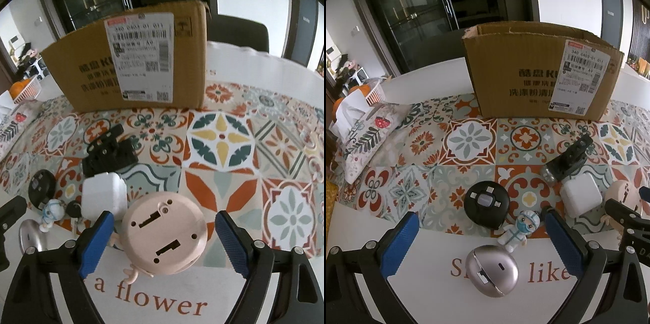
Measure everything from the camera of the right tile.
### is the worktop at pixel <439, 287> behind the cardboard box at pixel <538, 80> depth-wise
no

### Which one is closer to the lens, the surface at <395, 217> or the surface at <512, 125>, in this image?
surface at <395, 217>

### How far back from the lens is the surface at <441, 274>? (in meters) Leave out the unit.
0.148

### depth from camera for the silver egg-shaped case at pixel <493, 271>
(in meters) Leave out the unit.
0.123

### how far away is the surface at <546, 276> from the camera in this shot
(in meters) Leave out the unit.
0.131

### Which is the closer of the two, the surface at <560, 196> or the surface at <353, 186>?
surface at <560, 196>

